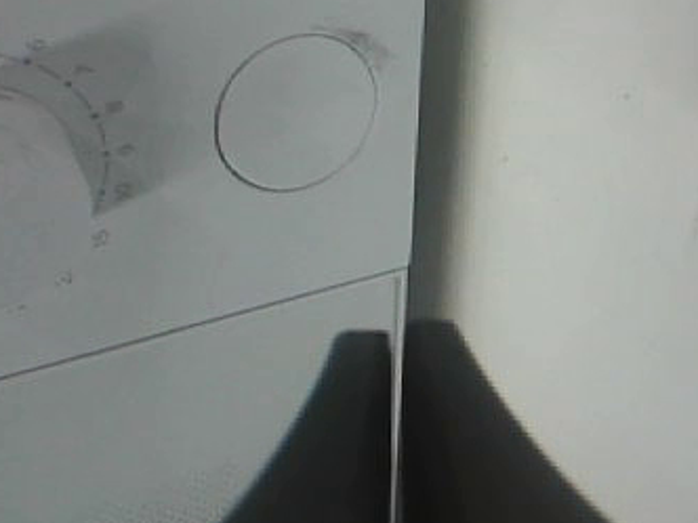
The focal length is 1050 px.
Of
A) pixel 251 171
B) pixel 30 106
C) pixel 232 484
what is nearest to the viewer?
pixel 30 106

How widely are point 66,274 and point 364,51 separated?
0.243 feet

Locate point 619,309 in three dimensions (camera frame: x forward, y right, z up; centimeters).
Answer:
(19.7, 5.0, -0.9)

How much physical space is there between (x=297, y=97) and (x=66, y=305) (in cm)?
6.2

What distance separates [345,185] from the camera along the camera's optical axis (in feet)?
0.748

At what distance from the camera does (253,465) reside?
26.6cm

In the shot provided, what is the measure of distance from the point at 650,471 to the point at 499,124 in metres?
0.076

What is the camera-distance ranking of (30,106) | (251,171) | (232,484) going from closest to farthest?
(30,106) → (251,171) → (232,484)

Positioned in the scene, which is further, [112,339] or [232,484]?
[232,484]

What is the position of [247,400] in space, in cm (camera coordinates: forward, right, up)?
(25.2, -2.4, -3.2)

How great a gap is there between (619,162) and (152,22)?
0.089 metres

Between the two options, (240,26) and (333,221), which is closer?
(240,26)

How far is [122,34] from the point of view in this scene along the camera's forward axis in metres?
0.188

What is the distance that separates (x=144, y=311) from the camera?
22.5 centimetres

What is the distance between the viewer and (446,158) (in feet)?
0.816

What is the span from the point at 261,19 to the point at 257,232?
0.159ft

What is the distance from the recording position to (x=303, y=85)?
0.209 m

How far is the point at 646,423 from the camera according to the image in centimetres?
19.5

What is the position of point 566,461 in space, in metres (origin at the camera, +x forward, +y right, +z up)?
(0.222, 0.045, -0.040)

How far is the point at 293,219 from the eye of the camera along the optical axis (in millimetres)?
227

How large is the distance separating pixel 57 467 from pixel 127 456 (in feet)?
0.050

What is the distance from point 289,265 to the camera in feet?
0.767
